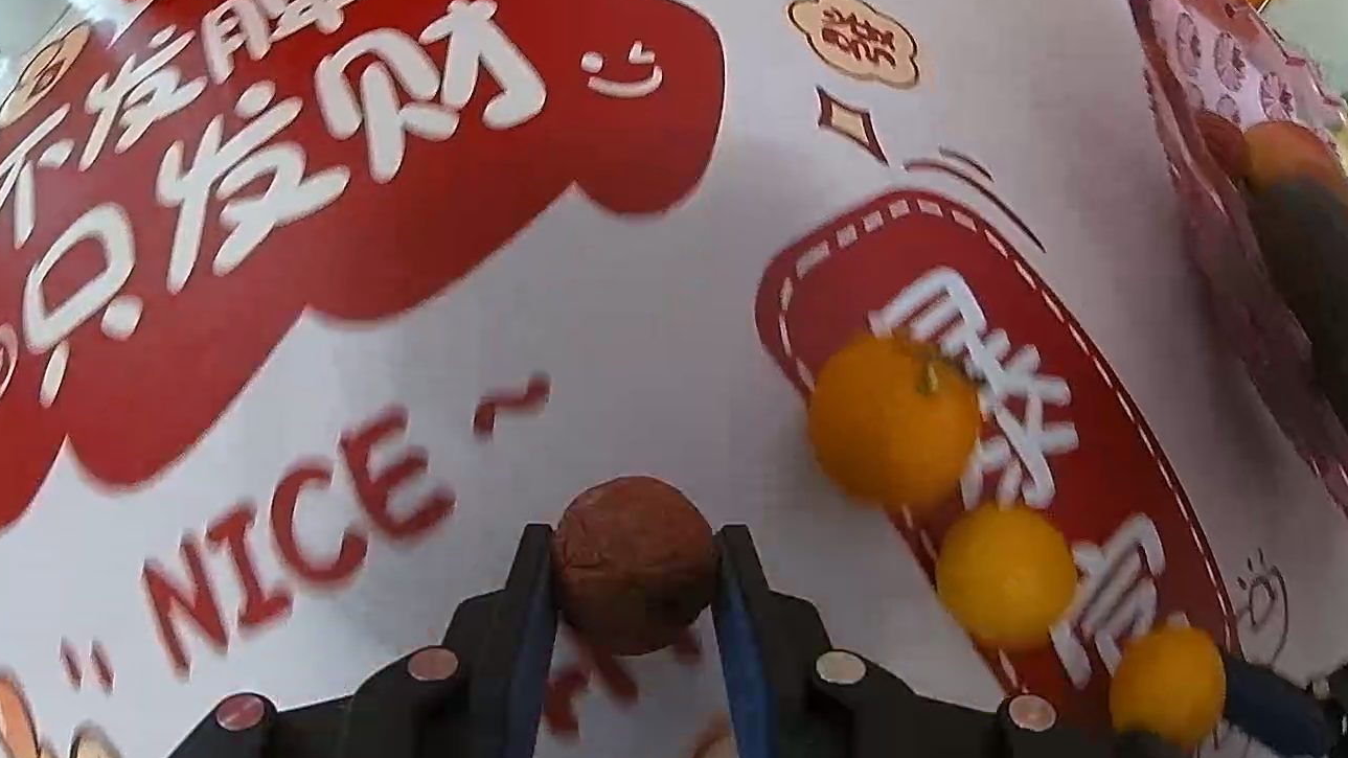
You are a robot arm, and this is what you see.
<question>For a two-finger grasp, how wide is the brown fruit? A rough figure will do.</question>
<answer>3 centimetres.</answer>
